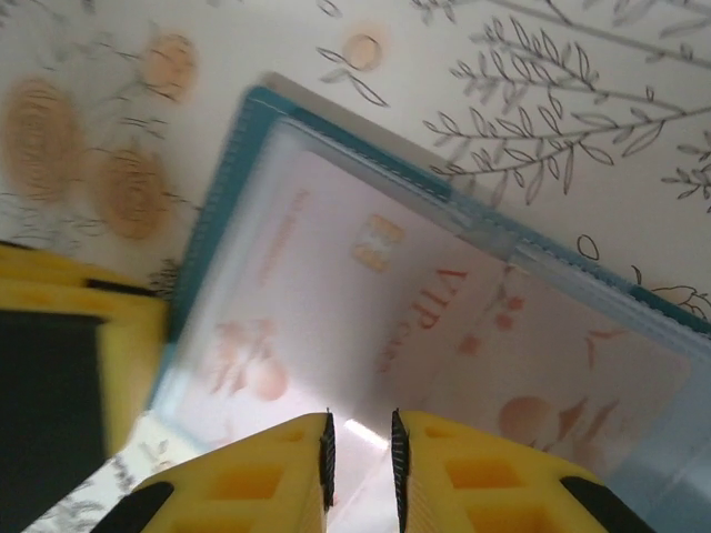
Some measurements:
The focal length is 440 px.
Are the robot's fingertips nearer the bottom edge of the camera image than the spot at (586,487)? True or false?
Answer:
False.
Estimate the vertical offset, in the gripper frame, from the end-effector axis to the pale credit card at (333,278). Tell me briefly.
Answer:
Just 1 inch up.
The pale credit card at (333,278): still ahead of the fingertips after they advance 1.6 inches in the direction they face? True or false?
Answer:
False
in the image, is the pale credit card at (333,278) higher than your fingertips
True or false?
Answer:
True.
